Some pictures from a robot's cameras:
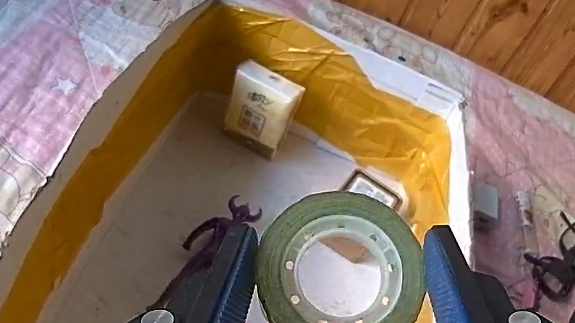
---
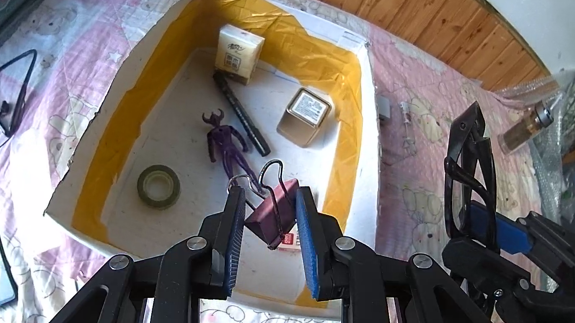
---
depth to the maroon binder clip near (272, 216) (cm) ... 12
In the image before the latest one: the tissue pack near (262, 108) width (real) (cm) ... 6
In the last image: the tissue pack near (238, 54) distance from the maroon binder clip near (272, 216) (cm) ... 24
